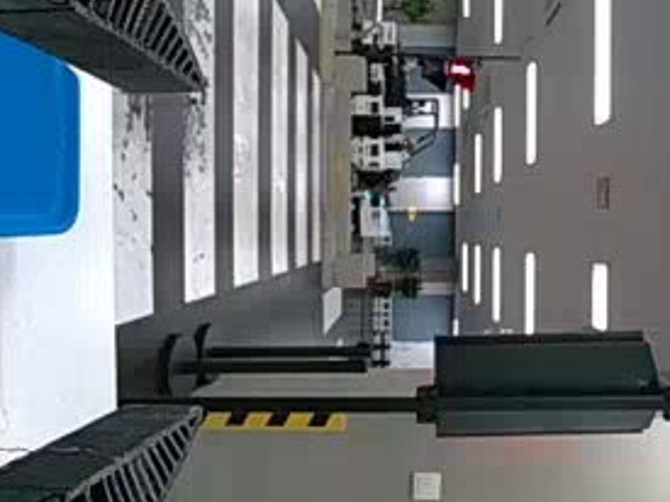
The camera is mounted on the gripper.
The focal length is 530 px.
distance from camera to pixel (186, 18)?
249.5 centimeters.
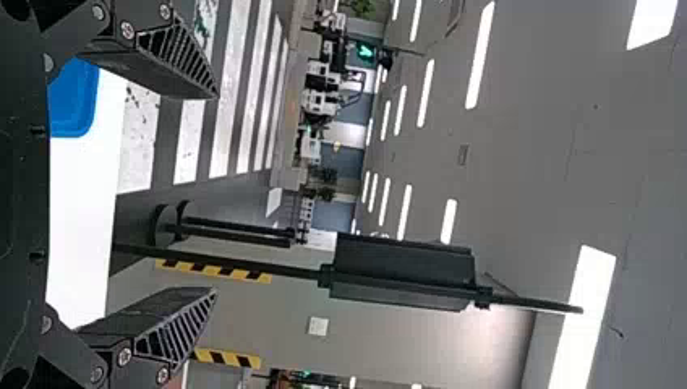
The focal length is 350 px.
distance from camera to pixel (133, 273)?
195.9 centimeters.
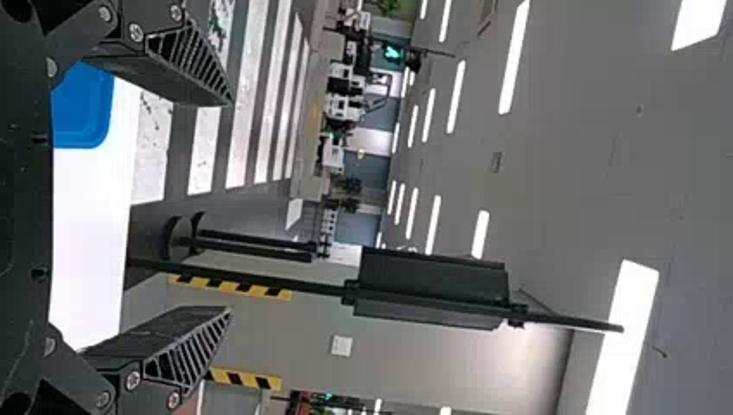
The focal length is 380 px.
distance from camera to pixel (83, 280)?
44.9 centimeters.
